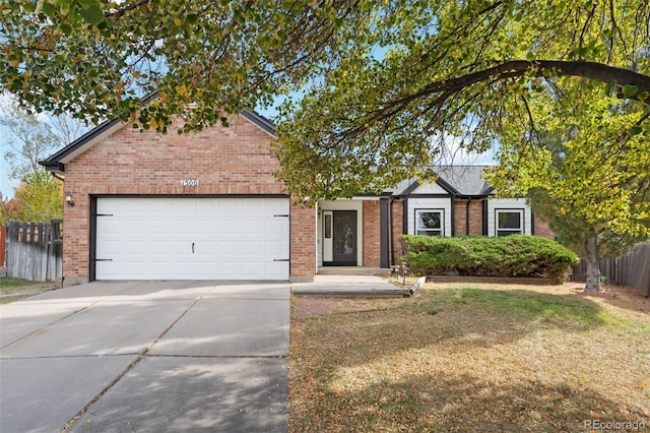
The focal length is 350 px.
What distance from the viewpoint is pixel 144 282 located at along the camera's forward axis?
9.78 m

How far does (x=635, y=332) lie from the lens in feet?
20.8

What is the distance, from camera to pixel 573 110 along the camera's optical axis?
217 inches

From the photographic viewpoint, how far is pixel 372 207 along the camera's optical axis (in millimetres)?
13617

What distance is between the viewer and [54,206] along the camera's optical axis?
1590cm

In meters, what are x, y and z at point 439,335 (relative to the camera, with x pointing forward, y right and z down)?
(5.59, 1.81, 1.89)

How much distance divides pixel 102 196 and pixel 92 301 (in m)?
3.54

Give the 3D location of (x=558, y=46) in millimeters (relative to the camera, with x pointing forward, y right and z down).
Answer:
(5543, 3653, -2666)

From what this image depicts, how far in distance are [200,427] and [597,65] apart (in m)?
5.09

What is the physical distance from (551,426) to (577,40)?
563 centimetres

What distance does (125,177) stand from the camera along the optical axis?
9.74 m

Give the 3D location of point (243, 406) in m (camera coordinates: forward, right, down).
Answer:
(3.35, -0.77, 1.80)

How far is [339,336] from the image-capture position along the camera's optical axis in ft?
18.1

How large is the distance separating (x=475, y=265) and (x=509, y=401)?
27.8 ft

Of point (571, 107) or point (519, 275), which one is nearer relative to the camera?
point (571, 107)

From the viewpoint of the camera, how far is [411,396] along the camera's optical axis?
357cm

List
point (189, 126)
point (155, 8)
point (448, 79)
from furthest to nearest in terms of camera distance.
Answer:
point (448, 79), point (189, 126), point (155, 8)

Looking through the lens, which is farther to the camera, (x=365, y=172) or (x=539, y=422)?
(x=365, y=172)

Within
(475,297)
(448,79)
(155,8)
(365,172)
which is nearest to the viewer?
(155,8)

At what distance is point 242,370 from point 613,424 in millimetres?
3694

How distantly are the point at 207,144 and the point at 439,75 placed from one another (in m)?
6.87

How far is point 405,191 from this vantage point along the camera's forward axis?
1374cm
